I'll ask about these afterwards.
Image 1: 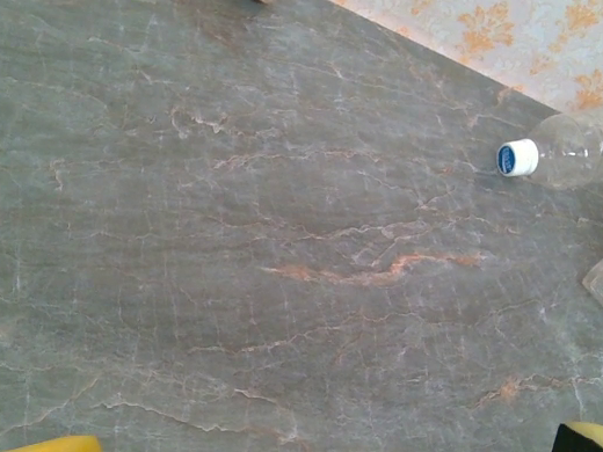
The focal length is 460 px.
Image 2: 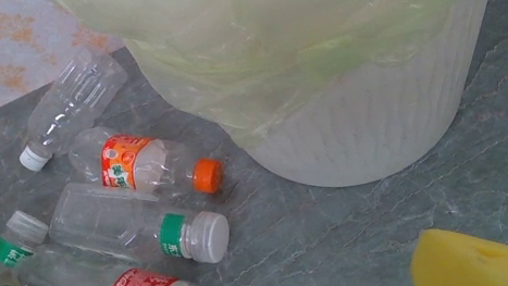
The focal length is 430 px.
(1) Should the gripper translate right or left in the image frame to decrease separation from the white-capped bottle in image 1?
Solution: right
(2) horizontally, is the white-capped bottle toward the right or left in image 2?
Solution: left
